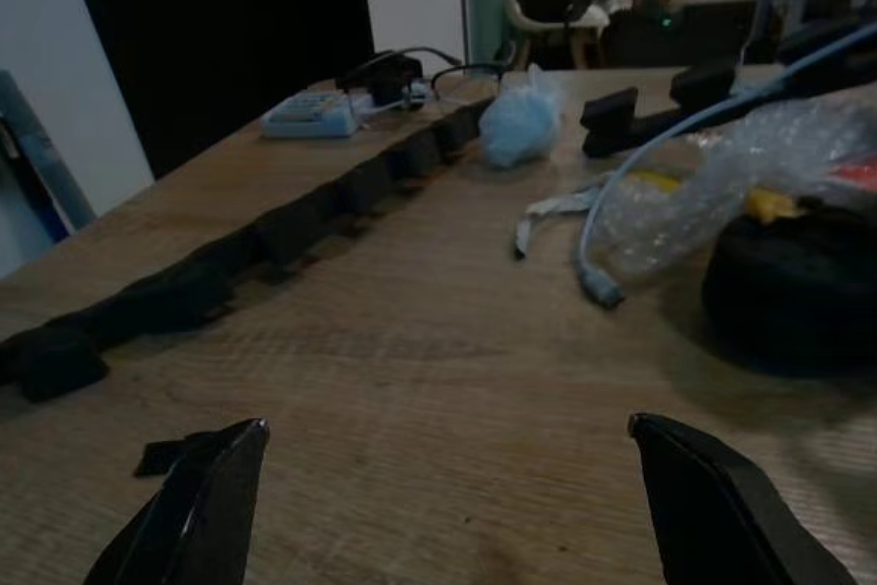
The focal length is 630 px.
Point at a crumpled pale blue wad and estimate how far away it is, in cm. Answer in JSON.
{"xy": [526, 117], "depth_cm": 39.1}
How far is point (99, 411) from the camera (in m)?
0.244
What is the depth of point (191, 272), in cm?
29.1
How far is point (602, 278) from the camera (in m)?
0.260
